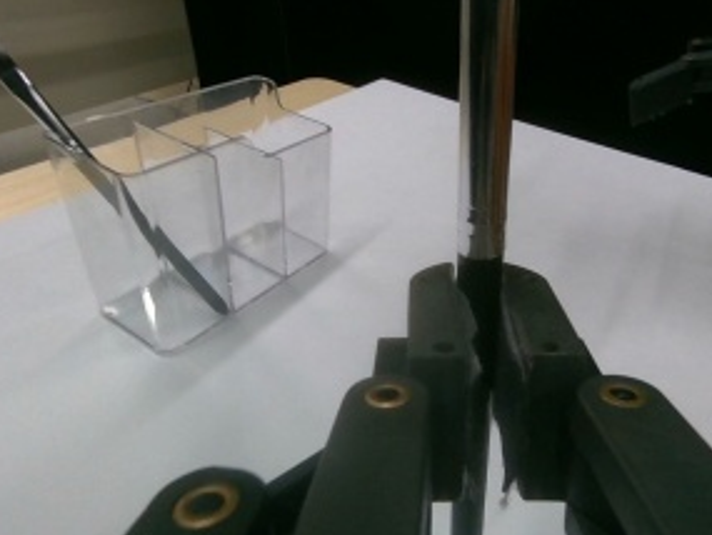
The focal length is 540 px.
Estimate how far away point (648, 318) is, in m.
0.34
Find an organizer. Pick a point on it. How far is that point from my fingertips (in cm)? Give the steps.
Where the fingertips would meet: pixel (472, 306), depth ≈ 11.2 cm
Organizer: pixel (198, 201), depth ≈ 24.3 cm
Forward = object depth - fingertip depth = 24.3 - 11.2 = 13.1 cm
Right of the fingertips ≈ -11.1 cm
Down from the fingertips ≈ -3.9 cm
Straight-line distance = √(forward² + right² + down²) = √(13.1² + (-11.1)² + (-3.9)²) = 17.6 cm
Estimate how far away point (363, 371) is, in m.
0.28
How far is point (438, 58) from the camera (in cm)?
115.5
